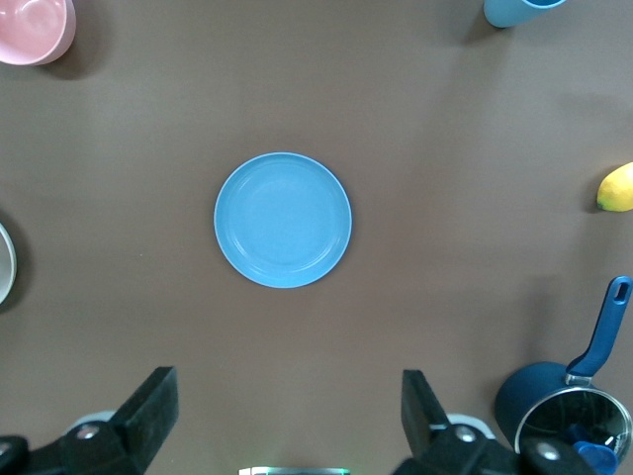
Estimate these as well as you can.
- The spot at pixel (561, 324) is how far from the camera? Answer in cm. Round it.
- 60 centimeters
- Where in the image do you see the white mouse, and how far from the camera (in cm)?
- Not in the image
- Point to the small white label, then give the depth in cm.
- Not in view
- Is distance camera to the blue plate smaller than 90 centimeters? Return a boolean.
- True
